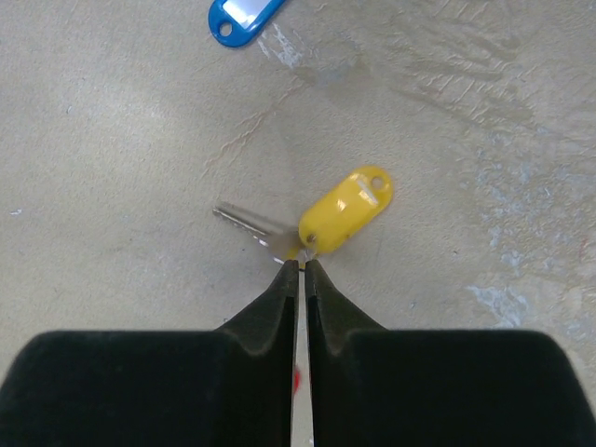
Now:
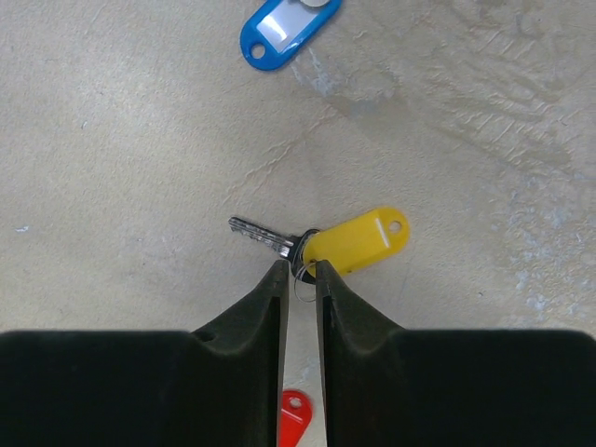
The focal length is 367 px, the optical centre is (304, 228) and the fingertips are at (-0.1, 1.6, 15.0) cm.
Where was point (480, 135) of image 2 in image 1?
[442, 96]
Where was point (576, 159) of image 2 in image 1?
[538, 114]
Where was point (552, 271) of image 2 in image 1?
[524, 226]
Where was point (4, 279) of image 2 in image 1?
[1, 262]
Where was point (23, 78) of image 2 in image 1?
[11, 69]
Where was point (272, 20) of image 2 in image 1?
[237, 1]
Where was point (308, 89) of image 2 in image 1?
[275, 63]
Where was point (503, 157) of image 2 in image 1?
[466, 116]
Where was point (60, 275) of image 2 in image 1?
[52, 254]
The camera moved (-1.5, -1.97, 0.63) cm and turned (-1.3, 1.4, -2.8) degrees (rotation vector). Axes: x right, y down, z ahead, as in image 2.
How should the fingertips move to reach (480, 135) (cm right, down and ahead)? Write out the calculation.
Same point in image 1: (442, 96)
Lens distortion: small
With the camera's turn undone = (442, 96) rotated by (1.3, -1.4, 2.8) degrees = (439, 94)
Parallax in x = 439 - 480 = -41 px
Pixels from centre = 439 - 304 = 135 px
Depth = (focal length * move right - pixels from centre * move ahead) / parallax = (367 * (-1.5) - 135 * 0.63) / (-41) = (-550.5 - 85.05) / (-41) = -635.55 / (-41) = 15.5 cm
Right of the camera = (x - centre x) * depth / focal length = (480 - 304) * 15.5 / 367 = 7.4 cm
Down from the camera = (y - centre y) * depth / focal length = (135 - 228) * 15.5 / 367 = -3.9 cm
From the fingertips = (right, down, depth) - fingertips = (7.4, -3.9, 15.5) - (-0.1, 1.6, 15.0) = (7.5, -5.5, 0.5) cm
Is that point where the fingertips would close? no
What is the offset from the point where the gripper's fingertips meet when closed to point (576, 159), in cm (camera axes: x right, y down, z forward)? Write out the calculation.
Same point in image 1: (538, 114)
Lens distortion: small
With the camera's turn undone = (538, 114) rotated by (1.3, -1.4, 2.8) degrees = (533, 118)
Parallax in x = 533 - 576 = -43 px
Pixels from centre = 533 - 304 = 229 px
Depth = (focal length * move right - pixels from centre * move ahead) / parallax = (367 * (-1.5) - 229 * 0.63) / (-43) = (-550.5 - 144.27) / (-43) = -694.77 / (-43) = 16.2 cm
Right of the camera: about 12.3 cm
Down from the camera: about -3.1 cm
From the fingertips = (right, down, depth) - fingertips = (12.3, -3.1, 16.2) - (-0.1, 1.6, 15.0) = (12.4, -4.7, 1.2) cm
Is that point where the fingertips would close? no
